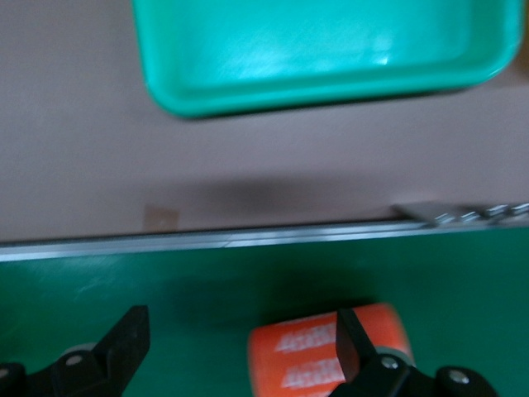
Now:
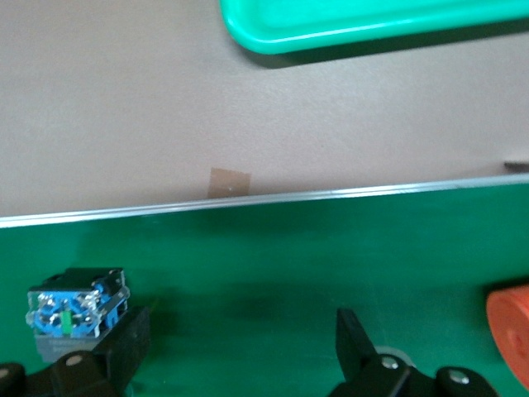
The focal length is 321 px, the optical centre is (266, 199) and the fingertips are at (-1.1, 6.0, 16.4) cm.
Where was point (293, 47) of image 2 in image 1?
[207, 110]
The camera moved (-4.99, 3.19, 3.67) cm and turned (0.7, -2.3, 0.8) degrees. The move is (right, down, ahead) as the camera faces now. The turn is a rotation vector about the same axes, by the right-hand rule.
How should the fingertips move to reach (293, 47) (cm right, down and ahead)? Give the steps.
Match in image 1: (207, 110)
Lens distortion: small
Without the rotation = (207, 110) rotated by (-0.7, 2.3, -0.8) degrees = (219, 116)
Disparity in x = 219 - 293 = -74 px
Pixels from centre = 219 - 266 = -47 px
Depth = (focal length * move right - pixels from centre * move ahead) / disparity = (321 * (-4.99) - (-47) * 3.67) / (-74) = (-1601.79 - (-172.49)) / (-74) = -1429.3 / (-74) = 19.3 cm
Right of the camera = (x - centre x) * depth / focal length = (293 - 266) * 19.3 / 321 = 1.6 cm
Down from the camera = (y - centre y) * depth / focal length = (47 - 199) * 19.3 / 321 = -9.1 cm
From the fingertips = (right, down, depth) - fingertips = (1.6, -9.1, 19.3) - (-1.1, 6.0, 16.4) = (2.7, -15.1, 2.9) cm
If I closed now, would that point be between the fingertips? no
